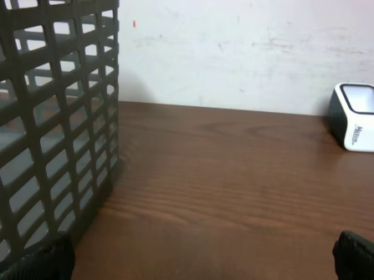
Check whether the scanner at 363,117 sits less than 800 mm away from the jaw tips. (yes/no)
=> yes
